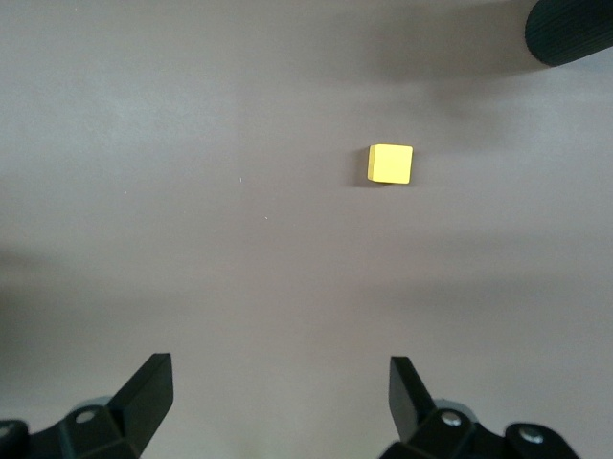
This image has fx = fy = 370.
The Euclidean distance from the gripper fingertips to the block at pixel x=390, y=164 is 38 centimetres.
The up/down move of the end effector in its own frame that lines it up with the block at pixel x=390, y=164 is 11 centimetres up.
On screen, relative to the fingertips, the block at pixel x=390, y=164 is higher.
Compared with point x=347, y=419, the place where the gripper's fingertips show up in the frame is higher.
